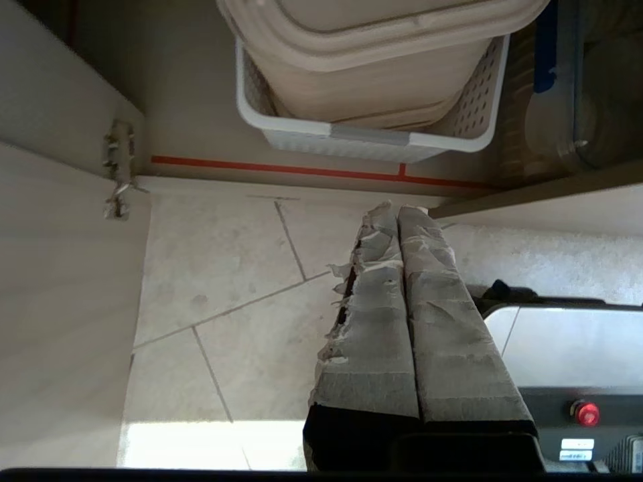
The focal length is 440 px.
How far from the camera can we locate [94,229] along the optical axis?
465mm

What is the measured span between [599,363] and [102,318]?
561mm

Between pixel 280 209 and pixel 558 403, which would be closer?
pixel 558 403

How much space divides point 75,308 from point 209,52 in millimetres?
367

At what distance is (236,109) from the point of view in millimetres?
606

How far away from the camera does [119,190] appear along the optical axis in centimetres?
50.3

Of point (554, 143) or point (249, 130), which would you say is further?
point (249, 130)

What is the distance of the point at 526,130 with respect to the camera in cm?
49.4

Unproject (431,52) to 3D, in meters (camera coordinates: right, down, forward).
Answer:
(0.087, -0.147, 0.334)

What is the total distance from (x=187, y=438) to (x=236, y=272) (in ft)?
0.85

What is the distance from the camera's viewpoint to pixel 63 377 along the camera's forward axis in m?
0.43

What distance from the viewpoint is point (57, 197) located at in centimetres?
38.8

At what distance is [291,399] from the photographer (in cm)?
68.1

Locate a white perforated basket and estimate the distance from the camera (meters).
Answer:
[366, 136], 0.428 meters

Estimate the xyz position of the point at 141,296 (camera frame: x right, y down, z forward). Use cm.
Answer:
(-26.4, 8.3, 66.8)

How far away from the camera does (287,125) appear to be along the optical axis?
0.41m

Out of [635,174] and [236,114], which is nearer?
[635,174]

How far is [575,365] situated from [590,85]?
1.001 ft
